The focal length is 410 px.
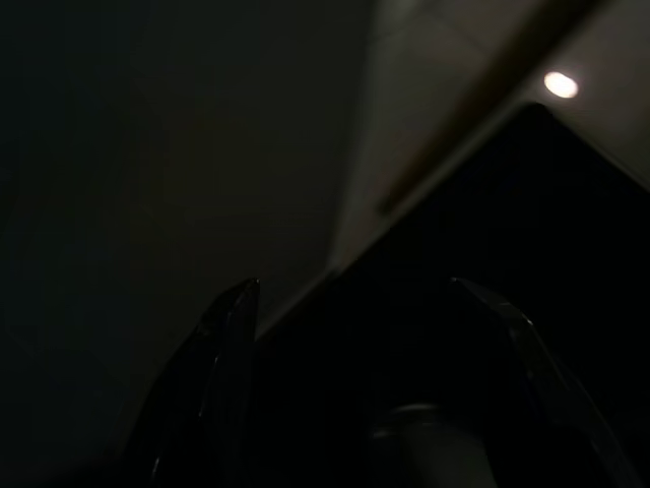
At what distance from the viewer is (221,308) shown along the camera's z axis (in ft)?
0.300

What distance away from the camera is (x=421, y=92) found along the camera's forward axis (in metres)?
0.848

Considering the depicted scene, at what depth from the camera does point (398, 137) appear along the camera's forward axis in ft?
2.731

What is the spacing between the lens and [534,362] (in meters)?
0.074

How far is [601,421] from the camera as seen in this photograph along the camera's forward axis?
0.211 ft

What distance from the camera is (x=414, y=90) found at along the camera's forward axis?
2.786 ft

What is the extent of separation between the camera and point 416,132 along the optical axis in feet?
2.727

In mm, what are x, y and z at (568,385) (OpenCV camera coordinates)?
(41, 24, 69)

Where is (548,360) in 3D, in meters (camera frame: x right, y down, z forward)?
(0.039, 0.020, 0.073)

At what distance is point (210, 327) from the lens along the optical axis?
85 mm

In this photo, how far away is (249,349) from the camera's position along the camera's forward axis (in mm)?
100

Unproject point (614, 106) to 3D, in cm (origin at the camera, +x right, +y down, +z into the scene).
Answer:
(58.5, -29.0, 83.6)
